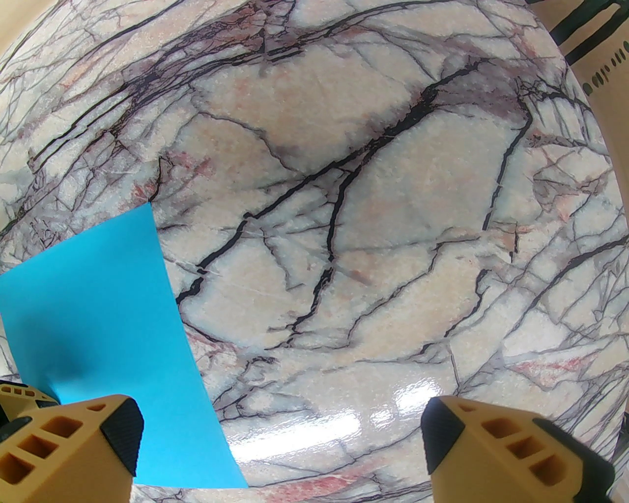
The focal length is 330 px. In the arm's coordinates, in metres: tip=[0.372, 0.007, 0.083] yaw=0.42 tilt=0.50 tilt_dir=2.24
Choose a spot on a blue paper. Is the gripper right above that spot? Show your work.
Blue paper: pixel (92, 322)
Spot straight below the gripper: (310, 347)
Error right in the image ≈ -0.143 m
Error up in the image ≈ 0.006 m
Image right, in the arm's axes = (cos(yaw), sin(yaw)) = (cos(0.42), sin(0.42)) = (0.913, 0.408)
Image up, in the arm's axes = (-sin(yaw), cos(yaw)) = (-0.408, 0.913)
Move = error right * image right + error up * image up = -0.143 * (0.913, 0.408) + 0.006 * (-0.408, 0.913) = (-0.133, -0.053) m
Target = tip + move = (0.372, 0.007) + (-0.133, -0.053) = (0.239, -0.046) m
Length of the move = sqrt((-0.133)^2 + (-0.053)^2) = 0.143 m
Lined up (within 0.02 m)? 0.143 >= 0.02, so no
